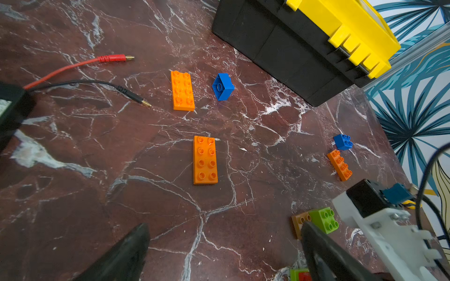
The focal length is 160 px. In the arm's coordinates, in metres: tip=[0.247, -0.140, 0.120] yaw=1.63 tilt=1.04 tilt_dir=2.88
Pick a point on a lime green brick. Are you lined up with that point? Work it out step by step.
Lime green brick: pixel (322, 217)
Spot straight below the gripper: (179, 229)
Gap right in the picture ≈ 0.213 m
Gap up in the picture ≈ 0.015 m
Picture right, in the arm's axes = (cos(yaw), sin(yaw)) = (cos(1.63), sin(1.63)) = (-0.059, 0.998)
Picture up, in the arm's axes = (-sin(yaw), cos(yaw)) = (-0.998, -0.059)
Move = gap right · picture right + gap up · picture up = 0.213 · (-0.059, 0.998) + 0.015 · (-0.998, -0.059) = (-0.028, 0.212) m
New position = tip + move = (0.247, -0.140) + (-0.028, 0.212) = (0.219, 0.072) m
Distance to move = √((-0.028)² + 0.212²) = 0.214 m
Lined up (within 0.02 m)? 0.214 ≥ 0.02, so no
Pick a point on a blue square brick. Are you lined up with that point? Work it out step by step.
Blue square brick: pixel (222, 85)
Spot straight below the gripper: (179, 229)
Gap right in the picture ≈ 0.041 m
Gap up in the picture ≈ 0.206 m
Picture right, in the arm's axes = (cos(yaw), sin(yaw)) = (cos(1.63), sin(1.63)) = (-0.059, 0.998)
Picture up, in the arm's axes = (-sin(yaw), cos(yaw)) = (-0.998, -0.059)
Move = gap right · picture right + gap up · picture up = 0.041 · (-0.059, 0.998) + 0.206 · (-0.998, -0.059) = (-0.208, 0.029) m
New position = tip + move = (0.247, -0.140) + (-0.208, 0.029) = (0.039, -0.111) m
Distance to move = √((-0.208)² + 0.029²) = 0.210 m
Lined up (within 0.02 m)? 0.210 ≥ 0.02, so no
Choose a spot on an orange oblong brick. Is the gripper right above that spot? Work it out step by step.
Orange oblong brick: pixel (335, 157)
Spot straight below the gripper: (179, 229)
Gap right in the picture ≈ 0.336 m
Gap up in the picture ≈ 0.136 m
Picture right, in the arm's axes = (cos(yaw), sin(yaw)) = (cos(1.63), sin(1.63)) = (-0.059, 0.998)
Picture up, in the arm's axes = (-sin(yaw), cos(yaw)) = (-0.998, -0.059)
Move = gap right · picture right + gap up · picture up = 0.336 · (-0.059, 0.998) + 0.136 · (-0.998, -0.059) = (-0.156, 0.327) m
New position = tip + move = (0.247, -0.140) + (-0.156, 0.327) = (0.091, 0.187) m
Distance to move = √((-0.156)² + 0.327²) = 0.362 m
Lined up (within 0.02 m)? 0.362 ≥ 0.02, so no
